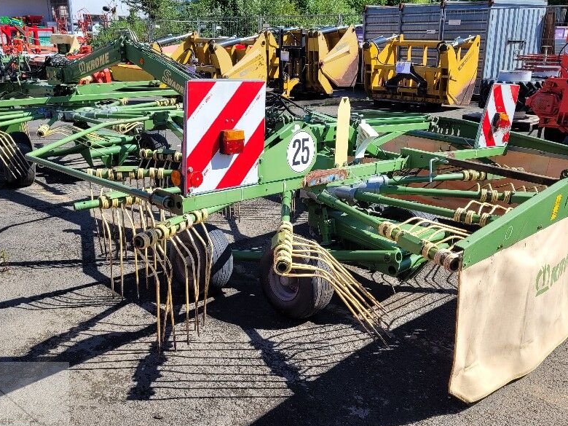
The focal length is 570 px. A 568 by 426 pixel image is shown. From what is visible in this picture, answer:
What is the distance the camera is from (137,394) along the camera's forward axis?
3.02m

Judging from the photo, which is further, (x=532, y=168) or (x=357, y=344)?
(x=532, y=168)

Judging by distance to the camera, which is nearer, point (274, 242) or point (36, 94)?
point (274, 242)

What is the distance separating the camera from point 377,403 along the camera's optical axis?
2962 mm

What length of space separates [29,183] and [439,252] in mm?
5882

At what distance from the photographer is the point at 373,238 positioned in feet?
12.5

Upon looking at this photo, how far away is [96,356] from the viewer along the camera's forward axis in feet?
11.1

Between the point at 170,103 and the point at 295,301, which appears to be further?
the point at 170,103

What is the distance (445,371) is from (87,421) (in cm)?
197

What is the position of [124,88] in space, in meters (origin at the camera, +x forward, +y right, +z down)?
(8.37, -2.34, -1.83)

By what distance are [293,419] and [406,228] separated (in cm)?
118

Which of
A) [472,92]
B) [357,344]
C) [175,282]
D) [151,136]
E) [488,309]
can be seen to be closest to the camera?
[488,309]

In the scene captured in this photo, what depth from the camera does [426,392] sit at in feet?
10.1

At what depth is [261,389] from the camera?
3.07 metres

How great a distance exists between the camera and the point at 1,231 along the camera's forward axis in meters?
5.51

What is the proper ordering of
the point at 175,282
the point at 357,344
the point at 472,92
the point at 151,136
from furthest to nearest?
the point at 472,92
the point at 151,136
the point at 175,282
the point at 357,344

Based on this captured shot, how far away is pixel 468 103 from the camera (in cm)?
1369

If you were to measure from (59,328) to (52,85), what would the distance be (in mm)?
4700

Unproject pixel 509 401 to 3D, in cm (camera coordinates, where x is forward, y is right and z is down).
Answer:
(298, 118, 99)

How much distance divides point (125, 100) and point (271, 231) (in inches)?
148

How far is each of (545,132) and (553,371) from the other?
6.81 m

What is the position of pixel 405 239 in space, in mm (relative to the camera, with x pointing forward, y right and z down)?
(2814, 600, 133)

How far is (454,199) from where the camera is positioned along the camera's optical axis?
4816 mm
